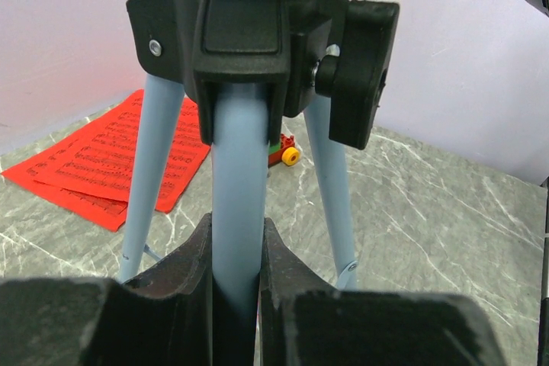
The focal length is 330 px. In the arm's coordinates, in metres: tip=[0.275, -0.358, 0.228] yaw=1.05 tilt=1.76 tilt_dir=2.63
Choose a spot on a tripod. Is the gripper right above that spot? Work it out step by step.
Tripod: at (233, 52)
Going straight down, the gripper lands: below the image
Error right in the image: about -0.003 m
Error up in the image: about -0.023 m (measured in the arm's xy plane; from this camera angle, the point appears above the landing spot)
Image right, in the arm's axes = (cos(yaw), sin(yaw)) = (cos(1.05), sin(1.05)) = (0.498, 0.867)
Image up, in the arm's axes = (-sin(yaw), cos(yaw)) = (-0.867, 0.498)
Move = error right * image right + error up * image up = -0.003 * (0.498, 0.867) + (-0.023) * (-0.867, 0.498) = (0.018, -0.014) m
Target = tip + move = (0.275, -0.358) + (0.018, -0.014) = (0.293, -0.372) m
Distance to move = sqrt(0.018^2 + (-0.014)^2) = 0.023 m
Lined up (within 0.02 m)? 0.023 >= 0.02, so no
